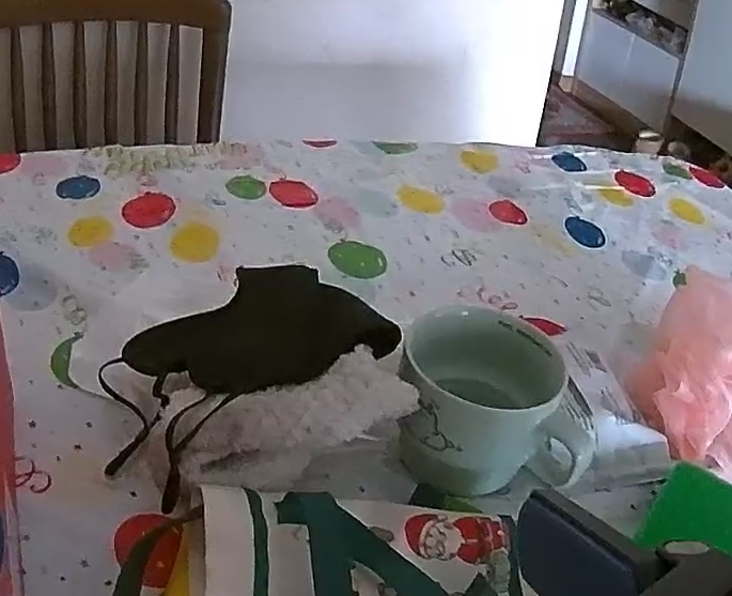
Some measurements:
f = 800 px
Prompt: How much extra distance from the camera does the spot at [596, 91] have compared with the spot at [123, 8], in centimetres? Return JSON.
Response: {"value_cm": 198.9}

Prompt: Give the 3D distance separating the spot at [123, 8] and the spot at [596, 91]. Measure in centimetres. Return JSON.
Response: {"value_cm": 243.4}

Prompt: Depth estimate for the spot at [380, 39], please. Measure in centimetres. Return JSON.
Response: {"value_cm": 144.2}

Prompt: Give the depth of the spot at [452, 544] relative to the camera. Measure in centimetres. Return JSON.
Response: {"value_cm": 36.4}

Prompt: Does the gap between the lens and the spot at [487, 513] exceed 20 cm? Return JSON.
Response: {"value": true}

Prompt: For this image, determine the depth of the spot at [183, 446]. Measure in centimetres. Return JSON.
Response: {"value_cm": 35.6}

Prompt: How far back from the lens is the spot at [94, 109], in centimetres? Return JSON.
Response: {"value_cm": 128.0}

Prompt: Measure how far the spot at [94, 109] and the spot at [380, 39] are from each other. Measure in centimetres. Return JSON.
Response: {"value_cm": 53.9}

